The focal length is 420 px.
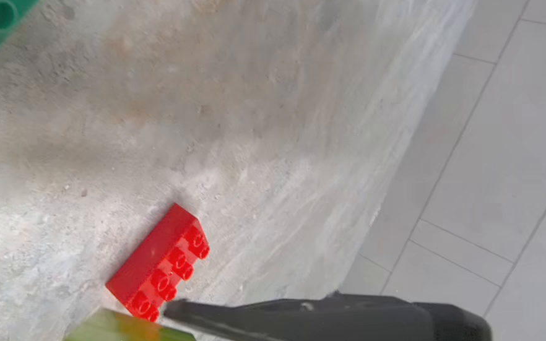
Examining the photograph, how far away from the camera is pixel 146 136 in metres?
0.202

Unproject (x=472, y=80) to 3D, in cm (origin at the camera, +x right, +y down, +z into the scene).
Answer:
(26.0, -12.1, 70.0)

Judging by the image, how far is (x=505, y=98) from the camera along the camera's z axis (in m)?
0.692

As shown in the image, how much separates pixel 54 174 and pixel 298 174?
0.258 meters

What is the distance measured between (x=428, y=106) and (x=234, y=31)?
54.6 centimetres

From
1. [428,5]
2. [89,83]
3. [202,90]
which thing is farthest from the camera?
[428,5]

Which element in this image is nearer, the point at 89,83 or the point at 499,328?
the point at 89,83

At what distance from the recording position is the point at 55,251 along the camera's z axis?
179mm

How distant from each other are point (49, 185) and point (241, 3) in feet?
0.434

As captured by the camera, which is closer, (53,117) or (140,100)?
(53,117)

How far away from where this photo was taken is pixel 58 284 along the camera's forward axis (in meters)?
0.190

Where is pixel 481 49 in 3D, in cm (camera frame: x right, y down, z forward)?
(26.9, -15.9, 69.3)

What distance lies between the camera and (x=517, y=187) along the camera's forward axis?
2.300 ft

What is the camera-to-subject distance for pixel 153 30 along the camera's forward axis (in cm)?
17.6

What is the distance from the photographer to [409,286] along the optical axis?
0.773m

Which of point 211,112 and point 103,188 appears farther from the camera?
point 211,112

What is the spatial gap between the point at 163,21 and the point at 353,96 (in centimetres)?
26.7

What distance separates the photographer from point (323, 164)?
17.14 inches

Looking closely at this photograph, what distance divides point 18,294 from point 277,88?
0.654ft

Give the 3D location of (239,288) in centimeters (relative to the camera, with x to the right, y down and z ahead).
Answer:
(-3.3, 10.1, 39.7)

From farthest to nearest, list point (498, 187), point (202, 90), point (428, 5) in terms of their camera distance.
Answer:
point (498, 187) > point (428, 5) > point (202, 90)

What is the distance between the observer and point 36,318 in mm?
187

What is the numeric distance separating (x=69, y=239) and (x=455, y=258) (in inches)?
25.86
